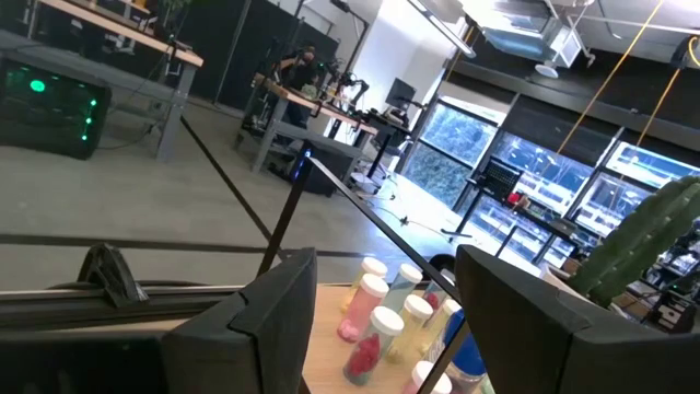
The side of the gripper that the white cap at <387, 322> is on is the right.
The remaining forward travel before the fingers are even with the white cap at <387, 322> is 5.1 inches.
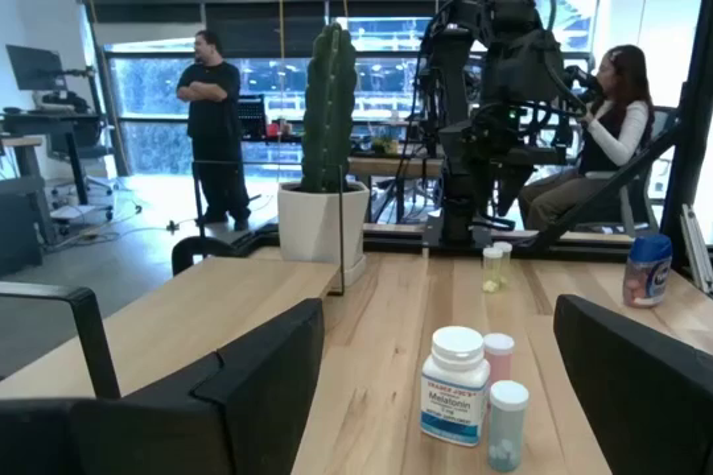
The side of the gripper that the white cap at <509, 393> is on is the right.
The remaining forward travel before the fingers are even with the white bottle is 6.5 inches.
